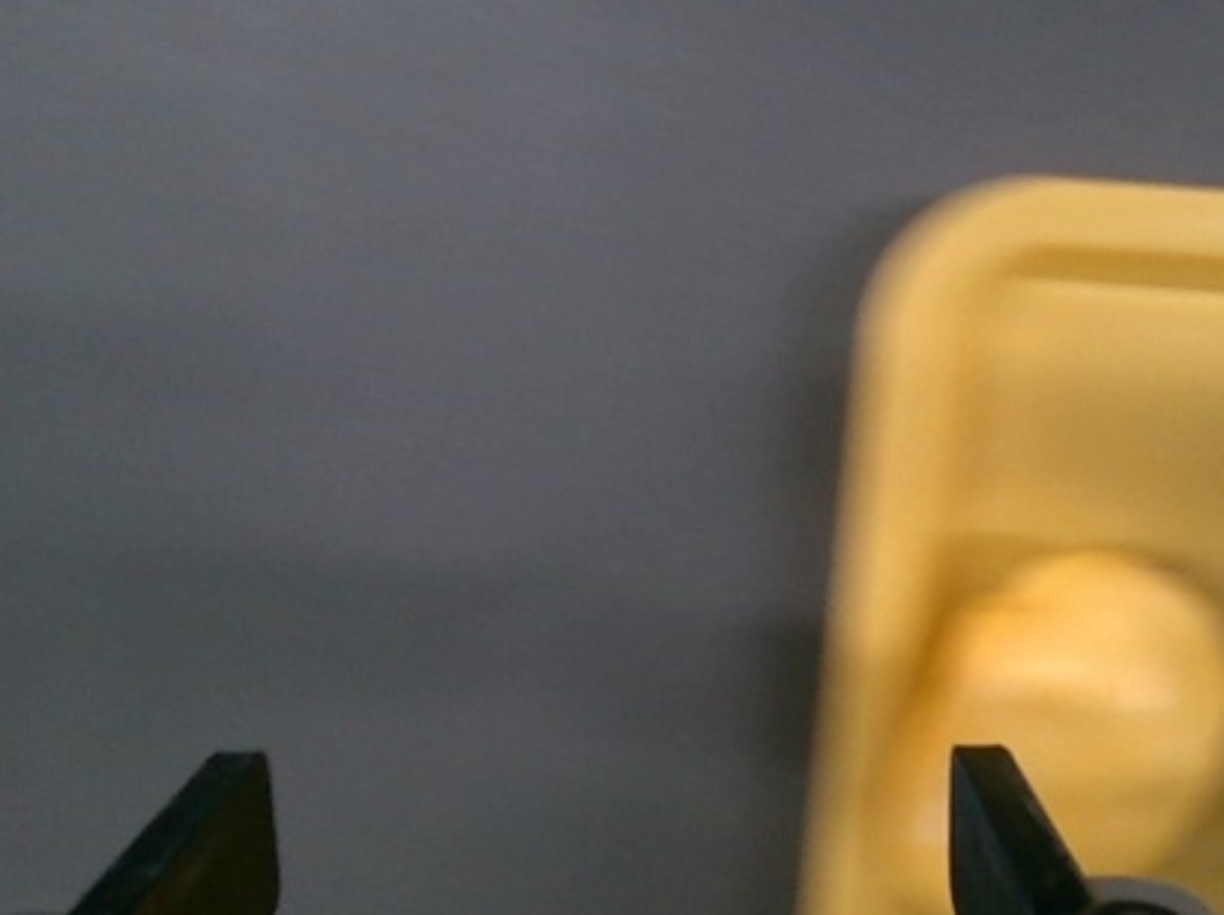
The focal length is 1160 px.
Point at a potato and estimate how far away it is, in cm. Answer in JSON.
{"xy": [1084, 689], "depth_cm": 25.5}
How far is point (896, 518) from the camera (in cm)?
26.4
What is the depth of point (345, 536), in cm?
30.2
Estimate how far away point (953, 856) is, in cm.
15.0
